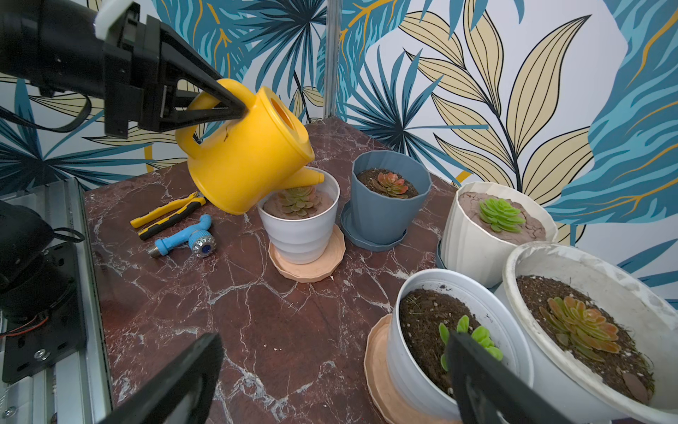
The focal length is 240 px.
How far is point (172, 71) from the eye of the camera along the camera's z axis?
0.185m

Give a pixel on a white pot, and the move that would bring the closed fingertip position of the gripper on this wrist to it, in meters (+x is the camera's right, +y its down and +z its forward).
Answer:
(300, 235), offset (-0.046, -0.016, 0.235)

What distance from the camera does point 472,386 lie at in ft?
0.266

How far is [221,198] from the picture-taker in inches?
10.63

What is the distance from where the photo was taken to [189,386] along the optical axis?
75mm

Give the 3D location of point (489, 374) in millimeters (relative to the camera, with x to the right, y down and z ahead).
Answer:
(47, 46, 71)

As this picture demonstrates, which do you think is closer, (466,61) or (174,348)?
(174,348)

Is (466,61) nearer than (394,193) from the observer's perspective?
No

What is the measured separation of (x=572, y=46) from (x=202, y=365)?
0.626 m

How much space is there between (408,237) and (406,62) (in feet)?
1.419

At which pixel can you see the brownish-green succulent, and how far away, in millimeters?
[298,200], 361 millimeters

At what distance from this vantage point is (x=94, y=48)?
163 millimetres

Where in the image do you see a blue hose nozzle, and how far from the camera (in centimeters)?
(189, 236), 41.4 centimeters

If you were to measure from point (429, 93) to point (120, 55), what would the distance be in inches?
24.27

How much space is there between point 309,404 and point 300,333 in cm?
7.7

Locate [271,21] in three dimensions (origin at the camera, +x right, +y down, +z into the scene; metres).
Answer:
(-0.163, -0.459, 0.625)

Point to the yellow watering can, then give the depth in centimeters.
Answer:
(249,157), 25.6 centimeters

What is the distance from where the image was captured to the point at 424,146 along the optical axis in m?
0.666

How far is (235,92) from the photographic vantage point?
23.5 centimetres

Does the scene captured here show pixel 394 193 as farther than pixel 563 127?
No

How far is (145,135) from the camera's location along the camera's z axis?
0.577 metres
